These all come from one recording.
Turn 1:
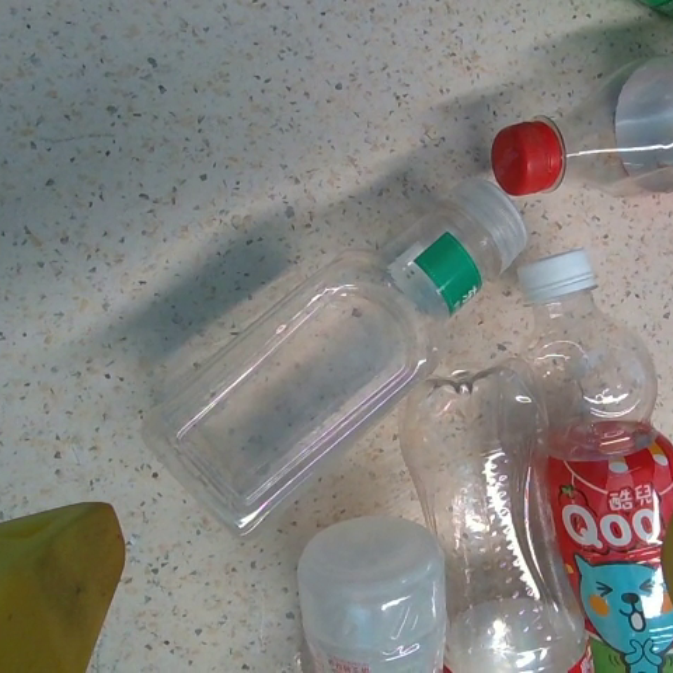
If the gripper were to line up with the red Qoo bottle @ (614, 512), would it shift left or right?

Right

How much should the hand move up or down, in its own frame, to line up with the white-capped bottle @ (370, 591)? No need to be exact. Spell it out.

Four inches down

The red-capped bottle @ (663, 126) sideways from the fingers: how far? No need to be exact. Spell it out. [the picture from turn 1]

Five inches to the right

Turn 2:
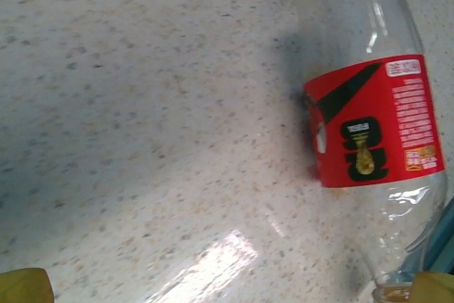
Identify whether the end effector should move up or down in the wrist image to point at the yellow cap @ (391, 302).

Down

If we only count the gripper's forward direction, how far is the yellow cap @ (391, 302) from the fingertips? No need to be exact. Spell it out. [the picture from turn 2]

Three inches

